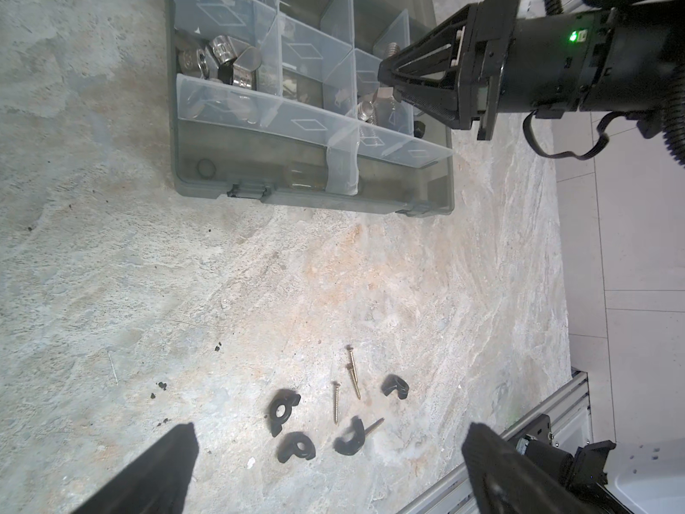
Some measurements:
1. Distance of the spot at (218, 35) relative to the spot at (389, 445), in centimetres?
42.7 cm
2. The spot at (297, 358) is further than the spot at (91, 395) by how much, in centimetres?
9.0 cm
3. Now determine: the spot at (103, 247) or the spot at (218, 35), which is farther from the camera?
The spot at (218, 35)
4. the spot at (204, 20) further than 40 cm from cam
Answer yes or no.
No
5. The spot at (389, 445) — depth, in centimetres?
33.5 cm
6. Report the depth value at the spot at (31, 381). Measure in centimetres.
17.2 cm
